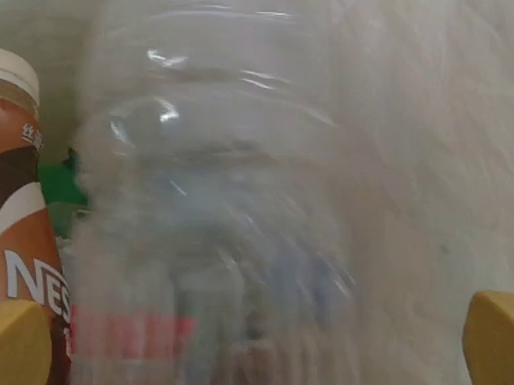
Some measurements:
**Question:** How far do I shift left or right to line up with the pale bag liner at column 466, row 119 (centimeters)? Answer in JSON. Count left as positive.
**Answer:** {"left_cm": -6.0}

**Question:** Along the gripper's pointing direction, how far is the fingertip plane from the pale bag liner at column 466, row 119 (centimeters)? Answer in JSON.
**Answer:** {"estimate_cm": 6.2}

